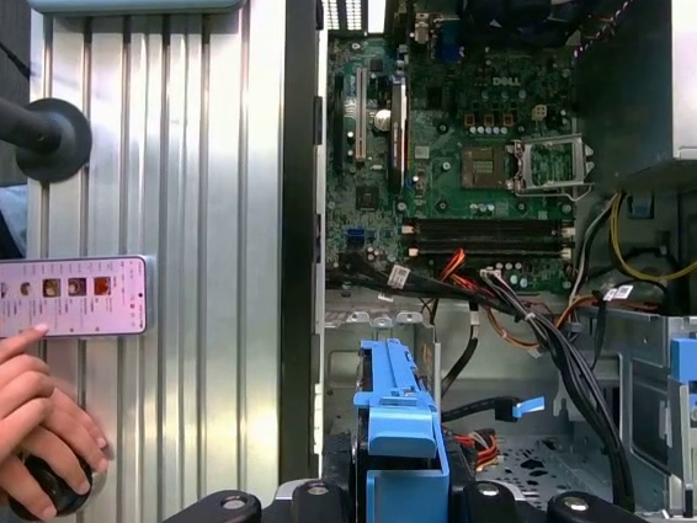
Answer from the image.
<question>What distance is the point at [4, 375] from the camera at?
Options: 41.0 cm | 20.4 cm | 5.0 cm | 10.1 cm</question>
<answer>41.0 cm</answer>
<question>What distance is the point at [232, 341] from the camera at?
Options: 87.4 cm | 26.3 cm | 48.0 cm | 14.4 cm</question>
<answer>48.0 cm</answer>
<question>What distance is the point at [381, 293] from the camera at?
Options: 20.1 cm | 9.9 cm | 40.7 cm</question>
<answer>40.7 cm</answer>
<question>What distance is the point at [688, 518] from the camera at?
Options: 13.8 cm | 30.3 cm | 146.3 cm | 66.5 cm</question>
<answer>30.3 cm</answer>
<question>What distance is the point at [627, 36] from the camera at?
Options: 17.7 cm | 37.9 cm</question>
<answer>37.9 cm</answer>
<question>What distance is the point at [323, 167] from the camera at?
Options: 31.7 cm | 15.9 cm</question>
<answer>31.7 cm</answer>
